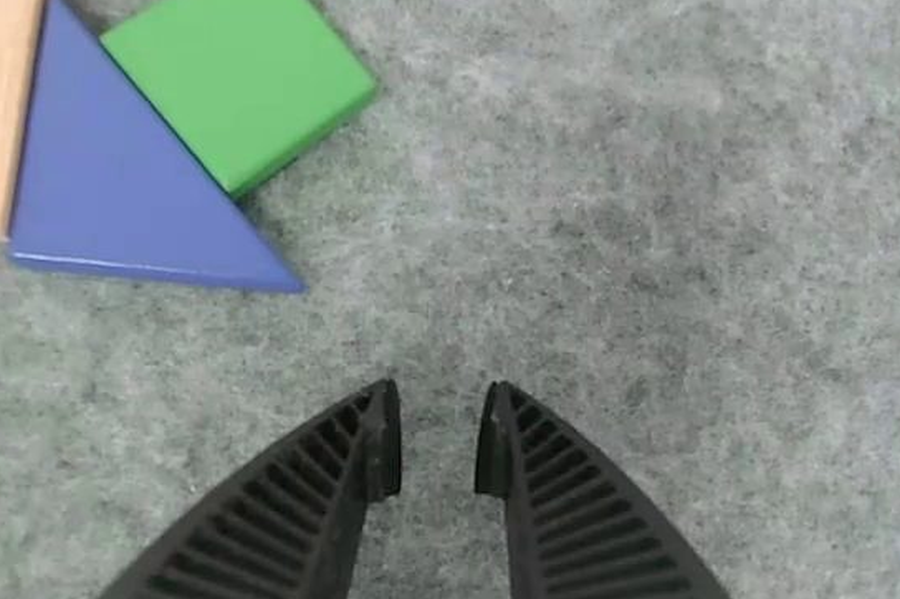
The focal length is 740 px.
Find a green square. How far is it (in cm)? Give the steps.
Pixel: (239, 63)
Edges: (169, 124), (312, 3)
Apparent size = sqrt((312 - 169)^2 + (124 - 3)^2) = 187 px
Physical size ≈ 3.5 cm
Distance from the camera = focal length * physical size / apparent size = 740 * 3.5 / 187 = 13.9 cm
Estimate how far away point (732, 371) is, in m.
0.163
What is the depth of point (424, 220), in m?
0.151
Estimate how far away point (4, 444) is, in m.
0.129
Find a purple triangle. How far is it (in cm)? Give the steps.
Pixel: (119, 186)
Edges: (32, 266), (179, 140)
Apparent size = sqrt((179 - 32)^2 + (266 - 140)^2) = 194 px
Physical size ≈ 3.2 cm
Distance from the camera = focal length * physical size / apparent size = 740 * 3.2 / 194 = 12.2 cm
